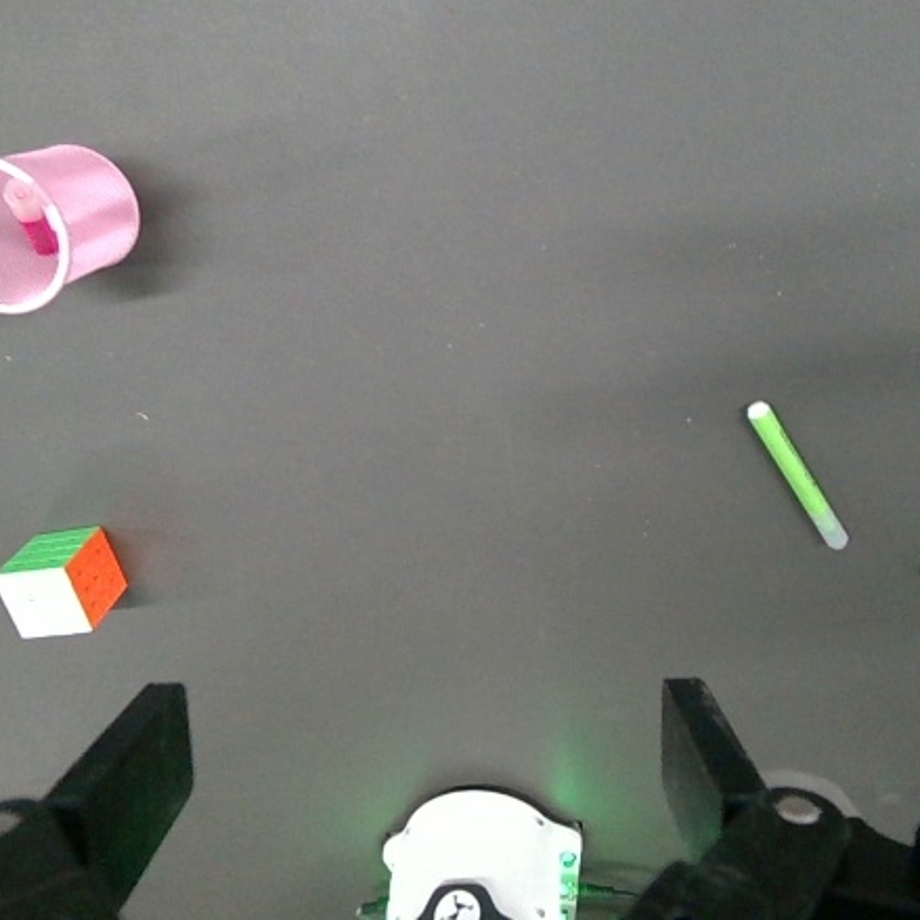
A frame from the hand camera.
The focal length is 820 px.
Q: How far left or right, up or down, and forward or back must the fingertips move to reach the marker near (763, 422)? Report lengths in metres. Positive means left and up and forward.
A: [-0.202, 0.031, 0.391]
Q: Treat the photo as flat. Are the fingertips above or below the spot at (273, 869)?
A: above
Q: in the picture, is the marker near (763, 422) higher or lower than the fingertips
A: higher
